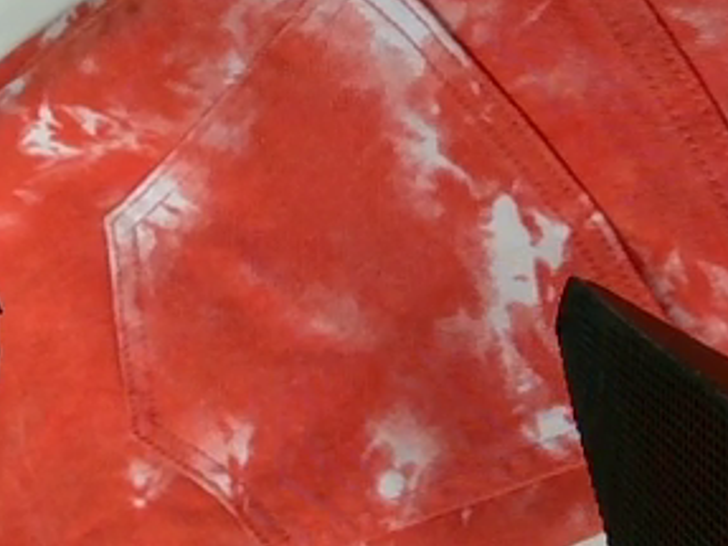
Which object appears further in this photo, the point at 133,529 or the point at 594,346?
the point at 133,529

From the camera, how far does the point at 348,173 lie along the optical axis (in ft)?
0.90

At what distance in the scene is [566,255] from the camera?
262mm

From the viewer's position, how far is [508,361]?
10.74 inches

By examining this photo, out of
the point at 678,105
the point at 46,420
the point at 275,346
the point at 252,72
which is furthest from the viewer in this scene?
the point at 46,420

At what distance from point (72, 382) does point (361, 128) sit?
138mm

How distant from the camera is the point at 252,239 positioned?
0.958ft

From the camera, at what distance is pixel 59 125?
285 mm

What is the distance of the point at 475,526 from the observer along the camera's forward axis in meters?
0.28

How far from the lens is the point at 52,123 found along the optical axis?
0.28 meters

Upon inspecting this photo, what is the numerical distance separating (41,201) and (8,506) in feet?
0.39

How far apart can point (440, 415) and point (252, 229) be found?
7.5cm

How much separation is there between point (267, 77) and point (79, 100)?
0.06 metres

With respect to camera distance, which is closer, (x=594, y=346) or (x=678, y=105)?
(x=594, y=346)

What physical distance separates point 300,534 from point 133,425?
66 millimetres

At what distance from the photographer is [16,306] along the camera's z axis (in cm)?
33.3

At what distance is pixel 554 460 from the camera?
0.27 metres

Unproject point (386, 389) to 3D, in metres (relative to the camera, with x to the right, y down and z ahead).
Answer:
(0.006, 0.032, 0.286)

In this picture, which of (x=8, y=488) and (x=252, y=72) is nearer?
(x=252, y=72)

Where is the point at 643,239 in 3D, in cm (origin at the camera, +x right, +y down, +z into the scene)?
(6.8, -0.9, 25.1)

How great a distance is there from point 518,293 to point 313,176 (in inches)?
2.53

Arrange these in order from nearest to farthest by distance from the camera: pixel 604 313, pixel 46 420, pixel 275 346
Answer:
pixel 604 313, pixel 275 346, pixel 46 420

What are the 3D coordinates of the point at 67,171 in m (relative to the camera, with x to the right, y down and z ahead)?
(-0.092, -0.031, 0.299)
